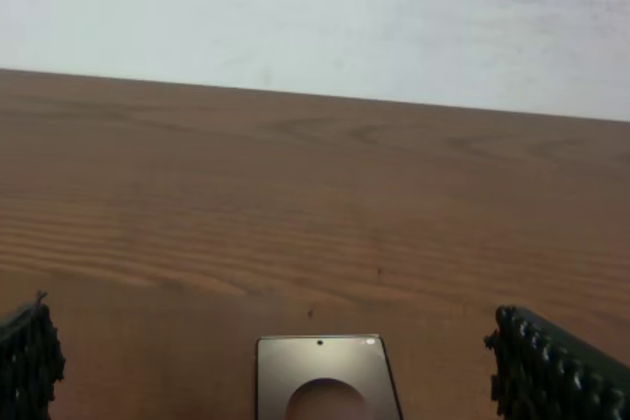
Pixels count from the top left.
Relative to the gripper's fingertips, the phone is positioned 2.0 cm right, 15.0 cm down and 11.0 cm forward.
